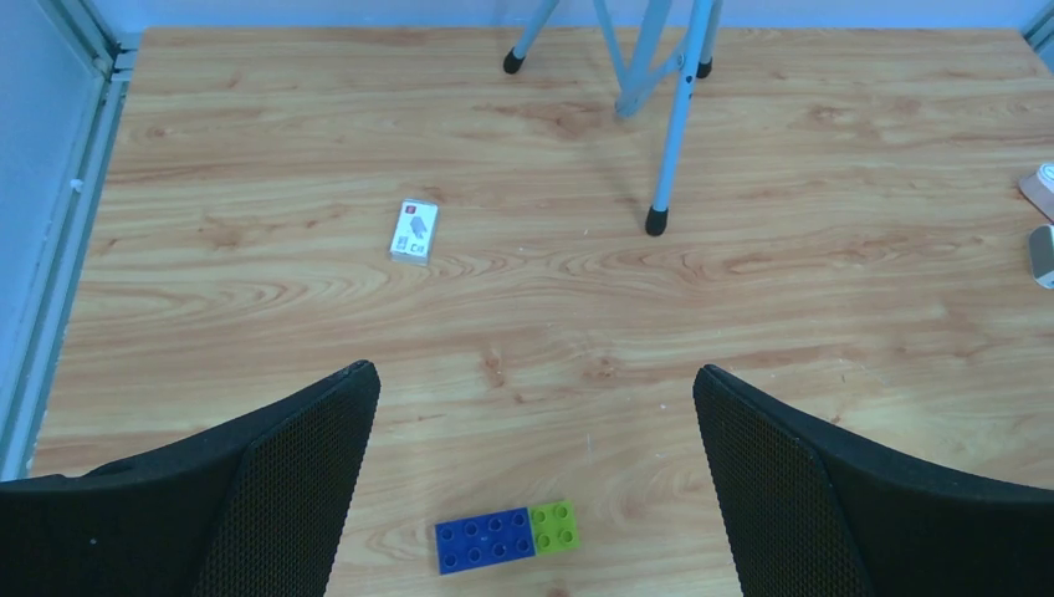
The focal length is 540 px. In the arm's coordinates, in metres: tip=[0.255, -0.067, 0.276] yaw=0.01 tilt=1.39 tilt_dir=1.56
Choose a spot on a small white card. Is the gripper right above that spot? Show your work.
Small white card: at (419, 214)
Where the gripper would land: (500, 511)
Gap right in the picture ~ -0.085 m
Gap up in the picture ~ 0.244 m
Picture right, in the arm's axes = (cos(yaw), sin(yaw)) = (cos(0.01), sin(0.01)) = (1.000, 0.010)
Picture up, in the arm's axes = (-sin(yaw), cos(yaw)) = (-0.010, 1.000)
Move = gap right * picture right + gap up * picture up = -0.085 * (1.000, 0.010) + 0.244 * (-0.010, 1.000) = (-0.087, 0.243) m
New position = tip + move = (0.255, -0.067) + (-0.087, 0.243) = (0.168, 0.176) m
Distance to move = sqrt((-0.087)**2 + 0.243**2) = 0.258 m
Lined up (within 0.02 m)? 0.258 >= 0.02, so no
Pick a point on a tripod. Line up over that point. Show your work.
Tripod: at (690, 61)
Where the gripper would land: (500, 511)
Gap right in the picture ~ 0.123 m
Gap up in the picture ~ 0.304 m
Picture right, in the arm's axes = (cos(yaw), sin(yaw)) = (cos(0.01), sin(0.01)) = (1.000, 0.010)
Picture up, in the arm's axes = (-sin(yaw), cos(yaw)) = (-0.010, 1.000)
Move = gap right * picture right + gap up * picture up = 0.123 * (1.000, 0.010) + 0.304 * (-0.010, 1.000) = (0.120, 0.305) m
New position = tip + move = (0.255, -0.067) + (0.120, 0.305) = (0.375, 0.238) m
Distance to move = sqrt(0.120**2 + 0.305**2) = 0.328 m
Lined up before the move (within 0.02 m)? 0.328 >= 0.02, so no
